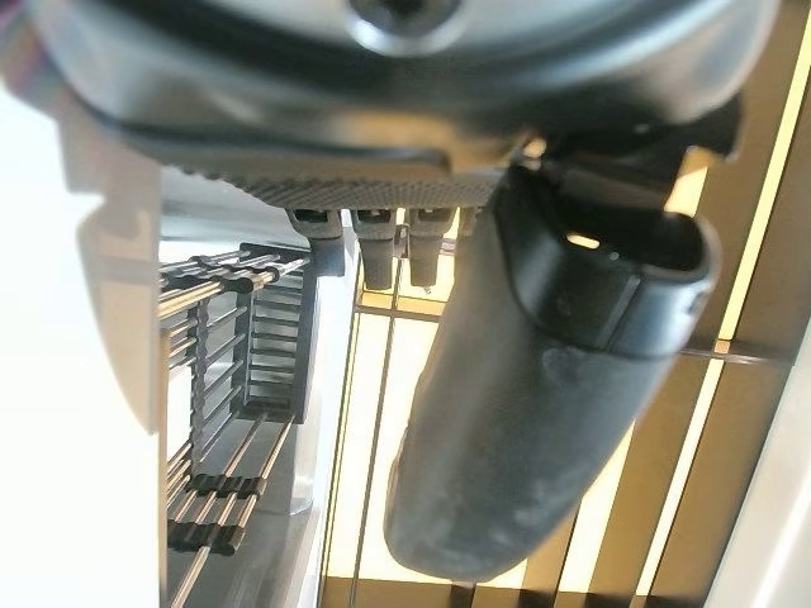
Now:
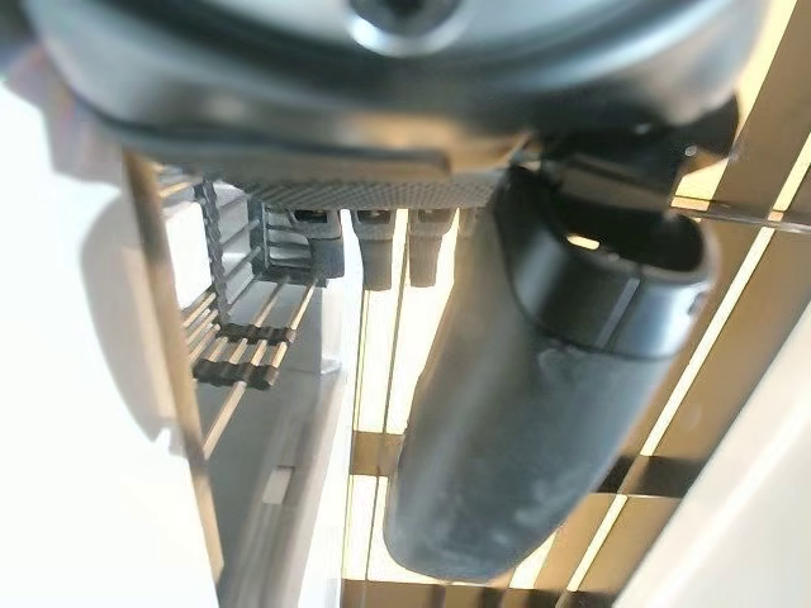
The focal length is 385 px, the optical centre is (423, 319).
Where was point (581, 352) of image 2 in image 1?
on the gripper
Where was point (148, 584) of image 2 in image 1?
out of view
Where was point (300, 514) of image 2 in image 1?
out of view
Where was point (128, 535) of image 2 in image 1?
out of view
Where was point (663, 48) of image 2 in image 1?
on the gripper
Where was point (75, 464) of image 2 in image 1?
out of view
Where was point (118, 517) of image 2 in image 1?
out of view
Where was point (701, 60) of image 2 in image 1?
on the gripper
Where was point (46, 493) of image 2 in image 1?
out of view
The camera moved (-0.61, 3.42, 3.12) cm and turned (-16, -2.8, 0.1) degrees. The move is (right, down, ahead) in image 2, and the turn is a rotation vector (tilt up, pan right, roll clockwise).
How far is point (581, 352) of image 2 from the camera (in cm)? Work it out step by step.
In image 1: it moves with the camera, so can't triangulate
Estimated depth ≈ 4.9 cm
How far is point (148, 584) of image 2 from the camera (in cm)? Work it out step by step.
In image 1: out of view, so can't triangulate
Estimated depth ≈ 9.2 cm
